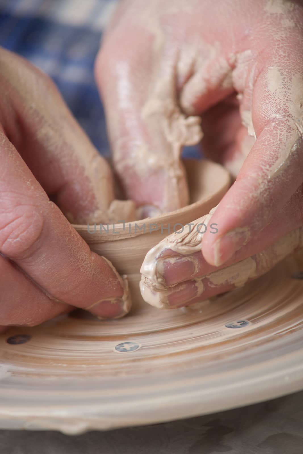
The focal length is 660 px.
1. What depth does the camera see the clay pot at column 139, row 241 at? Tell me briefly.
The camera sees the clay pot at column 139, row 241 at a depth of 33.5cm.
